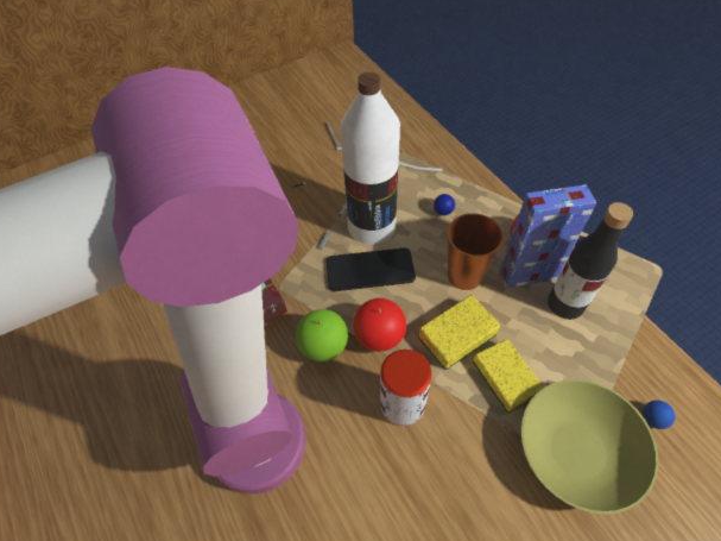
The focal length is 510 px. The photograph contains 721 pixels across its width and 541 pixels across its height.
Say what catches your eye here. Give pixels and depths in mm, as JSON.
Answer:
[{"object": "can", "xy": [404, 387], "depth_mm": 646}, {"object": "bottle", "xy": [589, 264], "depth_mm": 712}, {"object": "cup", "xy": [475, 241], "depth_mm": 850}]

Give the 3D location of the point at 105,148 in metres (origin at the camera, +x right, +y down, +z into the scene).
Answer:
(-0.152, -0.073, 0.307)

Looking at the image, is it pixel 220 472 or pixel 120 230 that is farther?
pixel 220 472

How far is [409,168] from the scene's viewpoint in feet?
3.369

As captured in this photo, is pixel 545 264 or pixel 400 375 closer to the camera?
pixel 400 375

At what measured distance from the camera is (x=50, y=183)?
29.0cm

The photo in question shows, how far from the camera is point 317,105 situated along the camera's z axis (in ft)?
3.757

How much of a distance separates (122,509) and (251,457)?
0.238 metres

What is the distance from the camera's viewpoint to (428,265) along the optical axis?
2.935 ft

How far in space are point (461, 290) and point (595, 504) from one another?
0.363m

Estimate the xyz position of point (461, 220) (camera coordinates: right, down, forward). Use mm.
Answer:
(160, -79, 812)

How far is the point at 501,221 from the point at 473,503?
0.490 m

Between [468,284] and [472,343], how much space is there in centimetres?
11.3

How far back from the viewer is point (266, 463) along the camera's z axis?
0.684 meters

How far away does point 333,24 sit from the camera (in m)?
1.225

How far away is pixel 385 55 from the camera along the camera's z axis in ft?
8.530

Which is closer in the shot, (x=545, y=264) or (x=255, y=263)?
(x=255, y=263)

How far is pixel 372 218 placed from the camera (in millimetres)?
863
